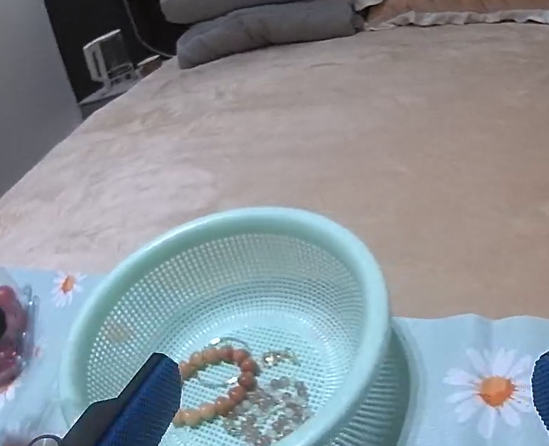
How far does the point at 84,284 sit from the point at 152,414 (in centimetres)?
37.3

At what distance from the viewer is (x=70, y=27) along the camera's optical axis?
1.952m

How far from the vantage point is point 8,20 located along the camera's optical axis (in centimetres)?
171.6

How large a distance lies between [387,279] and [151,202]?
13.55 inches

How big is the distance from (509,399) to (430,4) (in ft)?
3.914

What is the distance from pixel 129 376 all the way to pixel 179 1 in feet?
4.253

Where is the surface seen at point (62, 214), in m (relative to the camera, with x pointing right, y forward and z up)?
(-0.342, 0.638, 0.015)

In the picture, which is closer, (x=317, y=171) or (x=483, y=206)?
(x=483, y=206)

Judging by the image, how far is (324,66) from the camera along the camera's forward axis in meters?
0.912

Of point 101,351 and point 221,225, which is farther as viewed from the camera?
point 221,225

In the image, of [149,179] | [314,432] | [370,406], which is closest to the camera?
[314,432]

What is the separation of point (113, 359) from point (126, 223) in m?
0.270

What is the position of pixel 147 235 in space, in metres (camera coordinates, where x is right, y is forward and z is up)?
(-0.147, 0.484, -0.013)

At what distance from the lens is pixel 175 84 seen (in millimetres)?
1167

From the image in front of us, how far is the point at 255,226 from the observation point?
0.317m

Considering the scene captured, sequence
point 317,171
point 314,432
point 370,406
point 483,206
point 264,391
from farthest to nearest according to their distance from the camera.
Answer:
point 317,171 → point 483,206 → point 264,391 → point 370,406 → point 314,432

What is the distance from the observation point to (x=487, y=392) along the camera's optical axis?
8.66 inches

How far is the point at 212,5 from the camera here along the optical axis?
4.091 feet

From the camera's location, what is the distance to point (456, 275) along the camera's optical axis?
31.0 centimetres

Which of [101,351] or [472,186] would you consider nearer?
[101,351]

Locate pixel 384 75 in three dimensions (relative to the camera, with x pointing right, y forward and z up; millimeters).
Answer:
(198, 757, 276)

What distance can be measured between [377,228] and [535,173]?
181mm

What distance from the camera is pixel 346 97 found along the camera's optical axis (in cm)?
70.1
